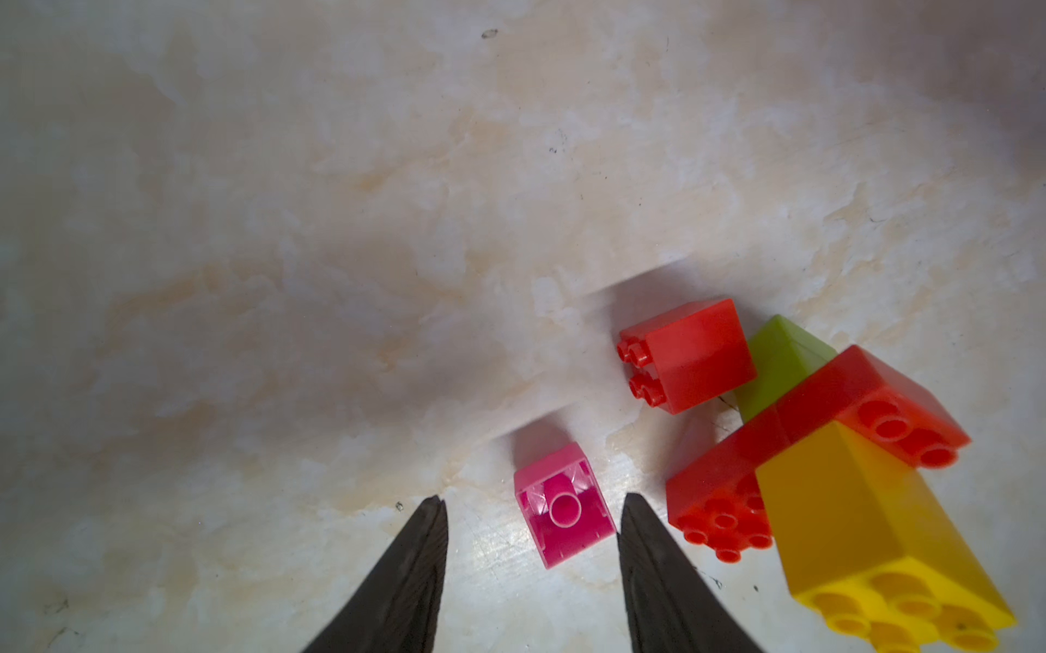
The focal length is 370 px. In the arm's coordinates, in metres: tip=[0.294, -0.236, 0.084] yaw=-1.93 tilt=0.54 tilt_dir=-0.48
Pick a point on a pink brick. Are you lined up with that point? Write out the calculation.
Pink brick: at (563, 512)
Where the gripper would land: (515, 441)
Gap right in the picture: about 0.018 m
Gap up in the picture: about -0.023 m
Picture right, in the arm's axes = (cos(yaw), sin(yaw)) = (cos(-1.93), sin(-1.93)) = (-0.352, -0.936)
Picture up, in the arm's axes = (-sin(yaw), cos(yaw)) = (0.936, -0.352)
Move = gap right * picture right + gap up * picture up = 0.018 * (-0.352, -0.936) + (-0.023) * (0.936, -0.352) = (-0.028, -0.009) m
Target = tip + move = (0.294, -0.236) + (-0.028, -0.009) = (0.266, -0.245) m
Distance to move = sqrt((-0.028)^2 + (-0.009)^2) = 0.029 m
Lined up (within 0.02 m)? 0.029 >= 0.02, so no
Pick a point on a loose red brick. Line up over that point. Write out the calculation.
Loose red brick: at (688, 352)
Where the gripper would land: (515, 441)
Gap right in the picture: about 0.067 m
Gap up in the picture: about 0.038 m
Picture right, in the arm's axes = (cos(yaw), sin(yaw)) = (cos(-1.93), sin(-1.93)) = (-0.352, -0.936)
Picture up, in the arm's axes = (-sin(yaw), cos(yaw)) = (0.936, -0.352)
Move = gap right * picture right + gap up * picture up = 0.067 * (-0.352, -0.936) + 0.038 * (0.936, -0.352) = (0.012, -0.076) m
Target = tip + move = (0.294, -0.236) + (0.012, -0.076) = (0.306, -0.312) m
Distance to move = sqrt(0.012^2 + (-0.076)^2) = 0.077 m
Lined up to begin with (within 0.02 m)? 0.077 >= 0.02, so no
